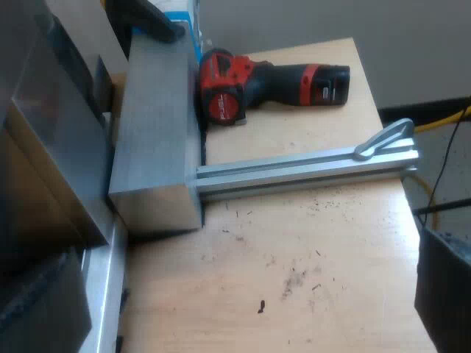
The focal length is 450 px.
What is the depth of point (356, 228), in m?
0.46
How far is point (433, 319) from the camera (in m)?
0.10
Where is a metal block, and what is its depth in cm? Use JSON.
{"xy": [157, 157], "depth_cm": 45.6}
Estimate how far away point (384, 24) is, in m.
1.12
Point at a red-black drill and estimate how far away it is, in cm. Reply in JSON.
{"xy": [236, 84], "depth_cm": 54.3}
